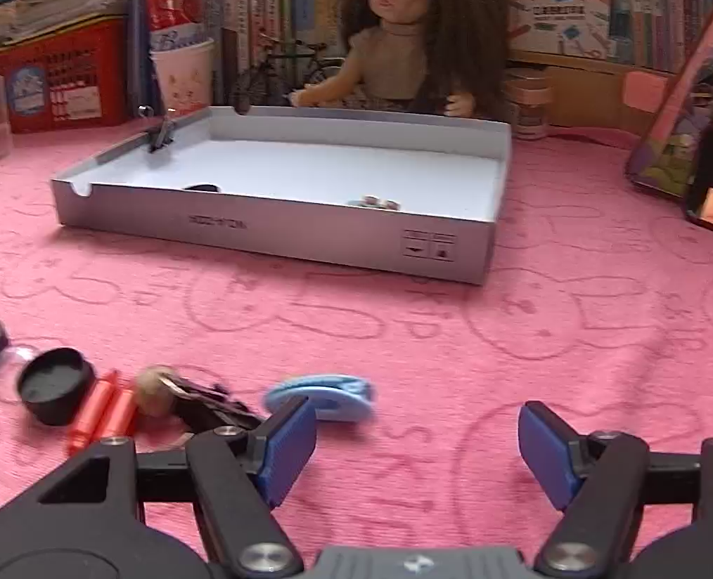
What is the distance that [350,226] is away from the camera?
26.9 centimetres

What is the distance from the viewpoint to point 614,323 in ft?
0.77

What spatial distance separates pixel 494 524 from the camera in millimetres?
145

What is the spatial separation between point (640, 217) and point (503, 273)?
0.15m

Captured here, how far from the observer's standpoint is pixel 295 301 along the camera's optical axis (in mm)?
256

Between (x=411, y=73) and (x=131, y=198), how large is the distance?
310 millimetres

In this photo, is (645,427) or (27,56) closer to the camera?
(645,427)

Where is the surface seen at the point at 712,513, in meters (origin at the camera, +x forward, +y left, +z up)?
(0.056, -0.049, -0.032)

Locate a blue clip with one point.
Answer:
(320, 395)

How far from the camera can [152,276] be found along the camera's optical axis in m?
0.28

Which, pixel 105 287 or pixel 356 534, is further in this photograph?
pixel 105 287

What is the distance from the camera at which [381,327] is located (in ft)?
0.78

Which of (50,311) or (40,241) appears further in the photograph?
(40,241)

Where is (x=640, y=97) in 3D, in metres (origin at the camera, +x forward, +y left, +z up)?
(0.395, -0.249, 0.173)

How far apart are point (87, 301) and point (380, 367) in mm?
162

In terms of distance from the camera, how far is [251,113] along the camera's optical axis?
0.50m

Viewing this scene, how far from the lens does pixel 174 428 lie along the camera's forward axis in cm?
18.2

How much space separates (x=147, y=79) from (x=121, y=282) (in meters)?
0.48
